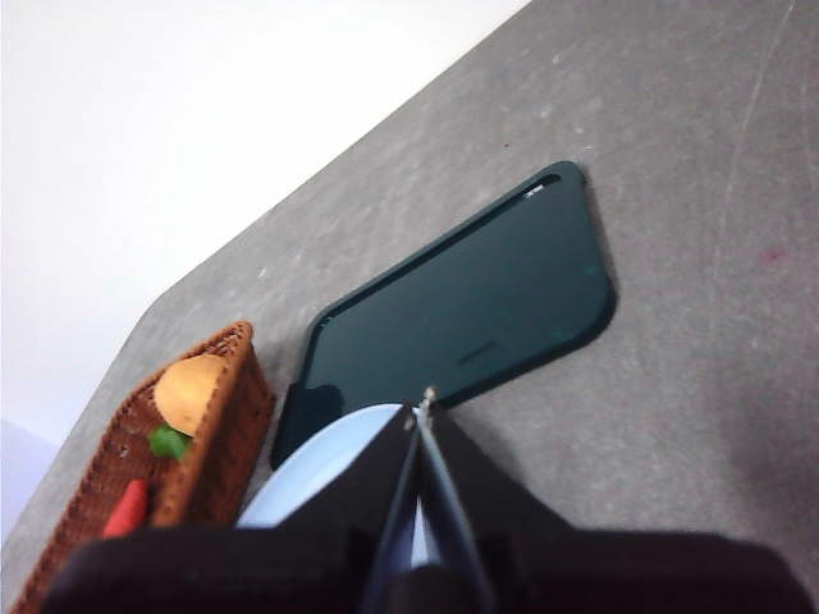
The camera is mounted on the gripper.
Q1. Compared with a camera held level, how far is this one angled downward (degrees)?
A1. 30°

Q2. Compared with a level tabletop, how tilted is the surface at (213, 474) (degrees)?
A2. 61°

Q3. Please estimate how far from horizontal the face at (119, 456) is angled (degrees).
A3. 73°

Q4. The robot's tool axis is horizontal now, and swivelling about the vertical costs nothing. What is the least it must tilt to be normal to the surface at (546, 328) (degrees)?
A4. 88°

